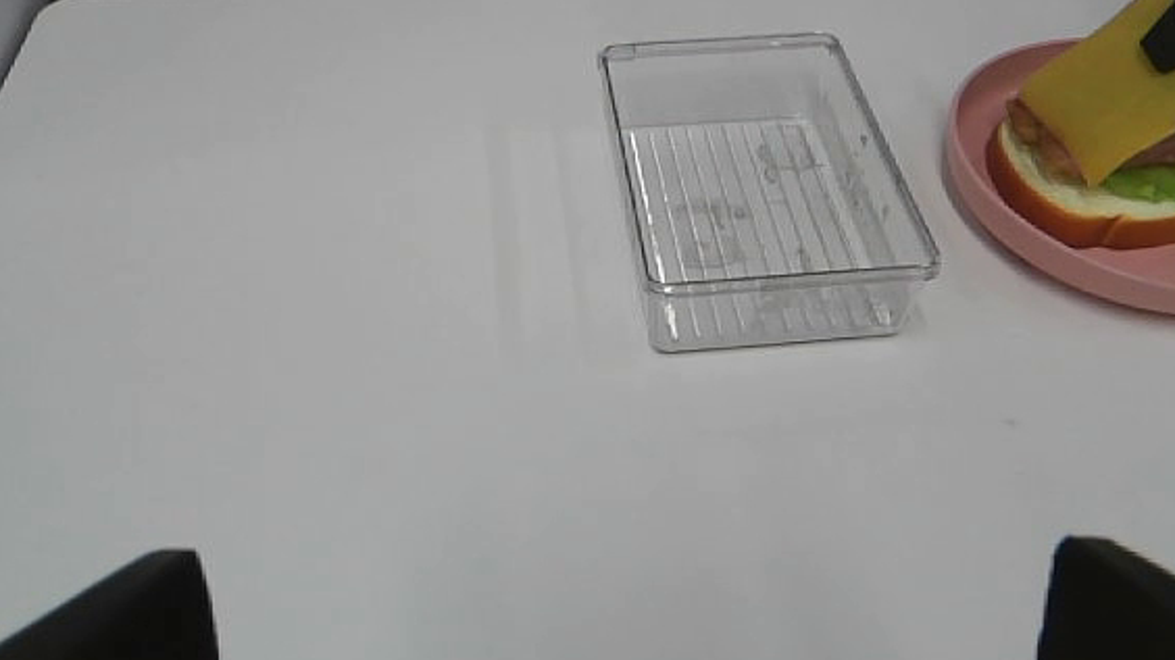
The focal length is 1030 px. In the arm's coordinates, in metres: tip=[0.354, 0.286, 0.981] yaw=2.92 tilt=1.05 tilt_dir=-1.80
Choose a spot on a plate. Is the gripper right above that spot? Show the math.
Plate: pixel (1132, 277)
Spot straight below the gripper: below the picture
Gap right in the picture ≈ 0.247 m
Gap up in the picture ≈ 0.280 m
Picture right, in the arm's axes = (cos(yaw), sin(yaw)) = (cos(2.92), sin(2.92)) = (-0.976, 0.220)
Picture up, in the arm's axes = (-sin(yaw), cos(yaw)) = (-0.220, -0.976)
Move = gap right · picture right + gap up · picture up = 0.247 · (-0.976, 0.220) + 0.280 · (-0.220, -0.976) = (-0.303, -0.219) m
Target = tip + move = (0.354, 0.286) + (-0.303, -0.219) = (0.051, 0.067) m
Distance to move = √((-0.303)² + (-0.219)²) = 0.374 m
Lined up (within 0.02 m)? 0.374 ≥ 0.02, so no
